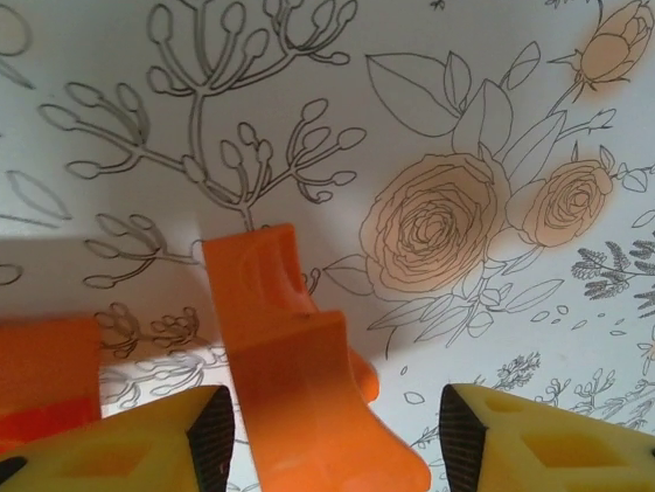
(1) Please give distance of the flowered tabletop at x=475, y=74 from the orange sloped plastic brick at x=301, y=390.
Solution: 2.8 inches
(2) Depth reading at the orange sloped plastic brick at x=301, y=390?
Solution: 3.0 inches
(3) Which one is farther, camera-wise: the flowered tabletop at x=475, y=74 or pixel x=440, y=333?
Solution: Pixel x=440, y=333
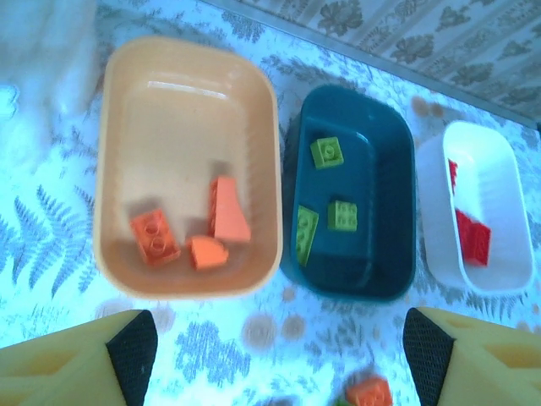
(4) Please give distance of the orange tub at x=181, y=127 from the white tub at x=499, y=178.
Solution: 19.5 inches
(5) Depth reading at the teal tub at x=393, y=211?
Solution: 16.6 inches
(6) Which one is farther, camera-wise: the orange tub at x=181, y=127 or the white tub at x=499, y=178?
Solution: The white tub
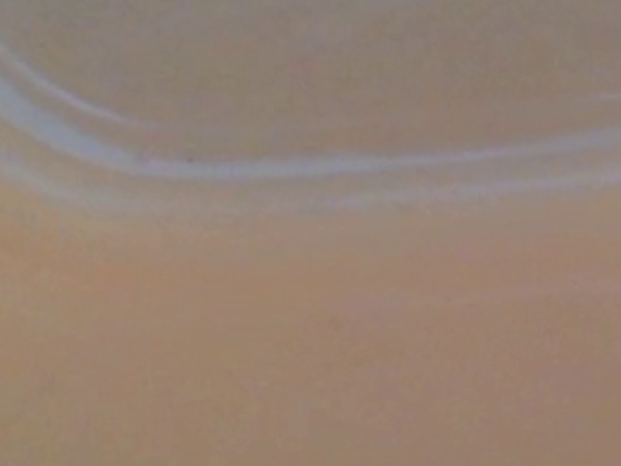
(7) Please give distance of pixel x=198, y=63 from pixel x=350, y=193.
Solution: 0.8 inches
(8) Depth reading at pixel x=360, y=70?
Solution: 3.8 inches
